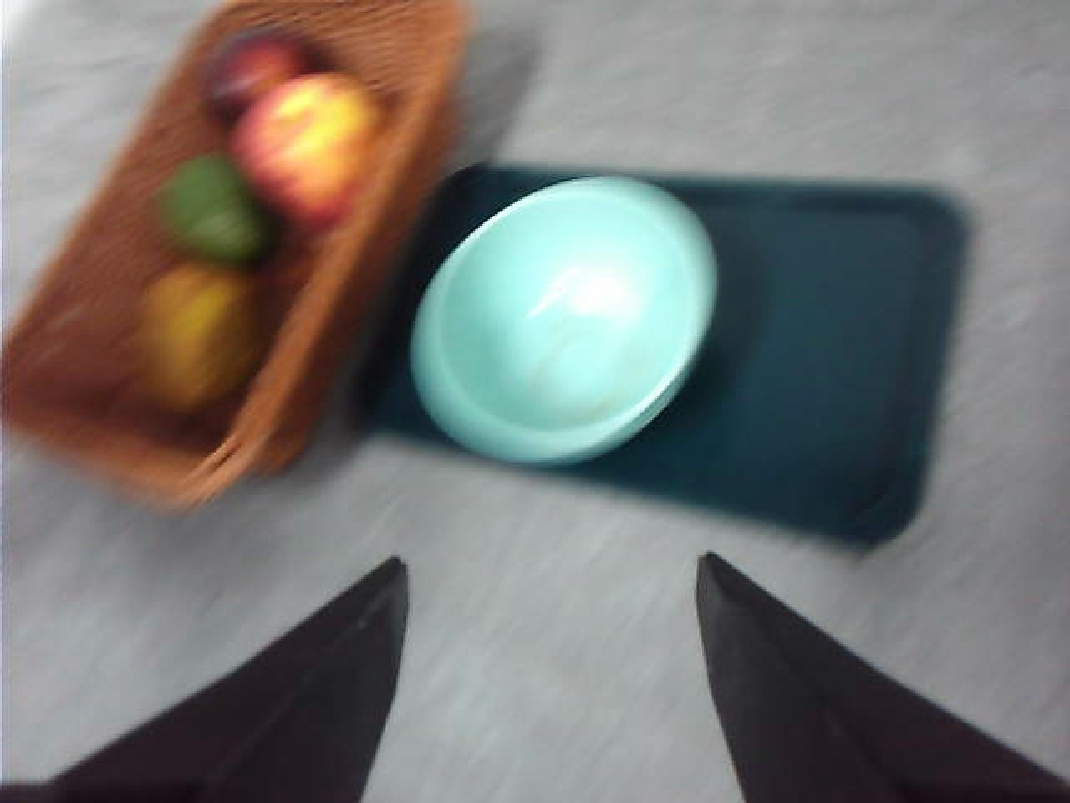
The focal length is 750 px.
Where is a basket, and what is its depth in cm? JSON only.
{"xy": [76, 397], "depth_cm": 42.8}
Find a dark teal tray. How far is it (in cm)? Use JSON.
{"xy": [799, 422], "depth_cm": 31.8}
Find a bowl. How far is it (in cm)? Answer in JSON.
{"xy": [562, 322], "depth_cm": 36.8}
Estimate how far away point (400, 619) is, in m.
0.12
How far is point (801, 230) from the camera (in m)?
0.35
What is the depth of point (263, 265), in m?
0.44
